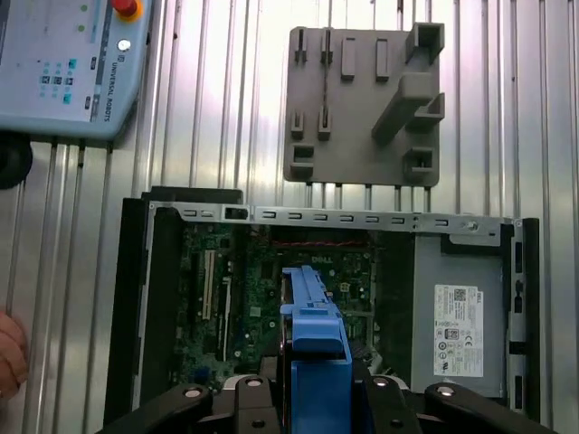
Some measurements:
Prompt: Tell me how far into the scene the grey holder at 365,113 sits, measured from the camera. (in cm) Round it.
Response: The grey holder at 365,113 sits about 49 centimeters away.

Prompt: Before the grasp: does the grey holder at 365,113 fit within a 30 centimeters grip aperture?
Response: yes

